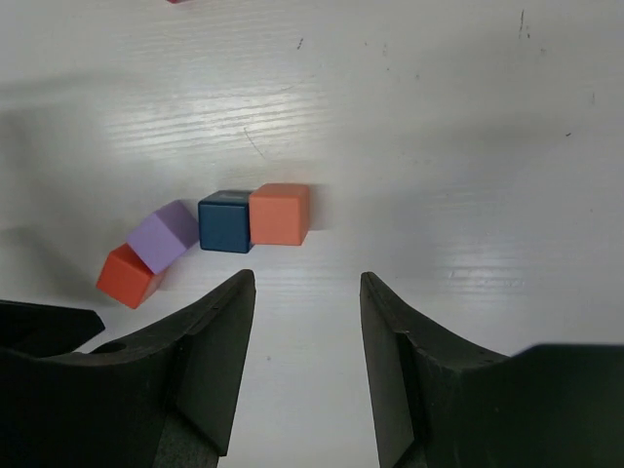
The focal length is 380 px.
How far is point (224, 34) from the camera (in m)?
0.213
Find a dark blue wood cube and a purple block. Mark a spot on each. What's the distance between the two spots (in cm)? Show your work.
Dark blue wood cube: pixel (224, 210), depth ≈ 21.5 cm
Purple block: pixel (168, 233), depth ≈ 22.4 cm
Difference across the image ≈ 3.8 cm
Depth difference = 22.4 - 21.5 = 0.9 cm
Straight-line distance = √(difference across the image² + depth difference²) = √(3.8² + 0.9²) = 3.9 cm
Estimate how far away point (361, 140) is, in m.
0.223
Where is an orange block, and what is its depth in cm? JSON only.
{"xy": [127, 280], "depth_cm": 23.7}
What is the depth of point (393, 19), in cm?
20.1
